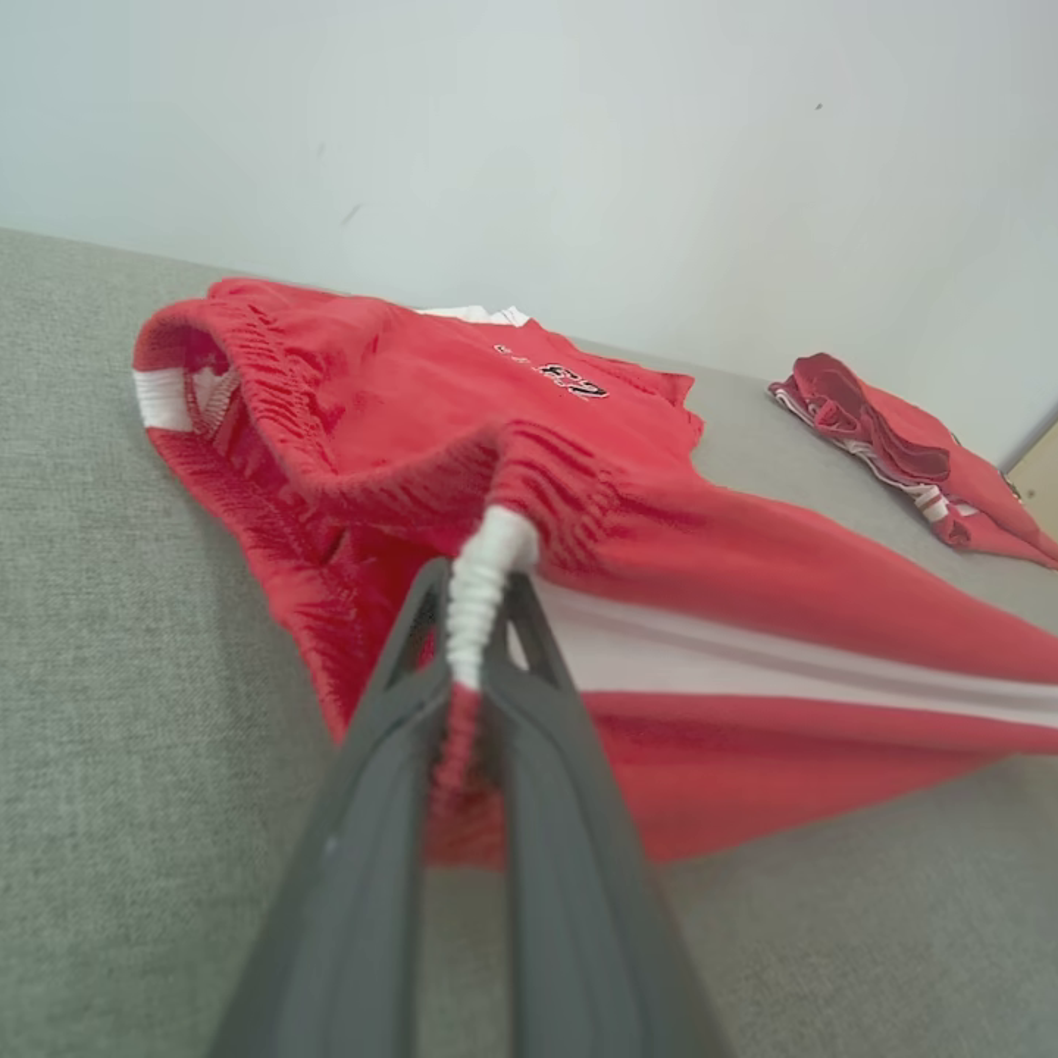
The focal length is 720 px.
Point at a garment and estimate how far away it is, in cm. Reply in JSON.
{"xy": [877, 428], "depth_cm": 47.4}
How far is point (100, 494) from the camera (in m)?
0.195
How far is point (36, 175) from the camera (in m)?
0.445
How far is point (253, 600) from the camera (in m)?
0.190
